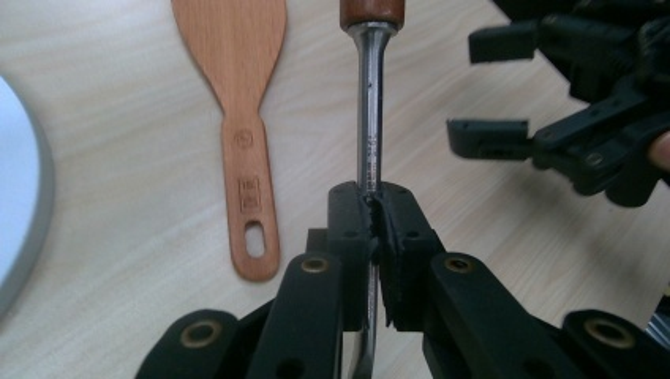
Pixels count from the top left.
depth from camera for the point at (417, 116)
Reply in plain English.
The point at (417, 116) sits about 24.6 centimetres away.
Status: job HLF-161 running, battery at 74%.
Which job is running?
Job HLF-161
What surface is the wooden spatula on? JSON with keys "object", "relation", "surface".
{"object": "wooden spatula", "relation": "on", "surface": "light wood-grain tabletop"}
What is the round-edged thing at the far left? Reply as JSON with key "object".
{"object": "white round object with a grey rim"}
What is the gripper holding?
The gripper is holding the metal shaft of a utensil.
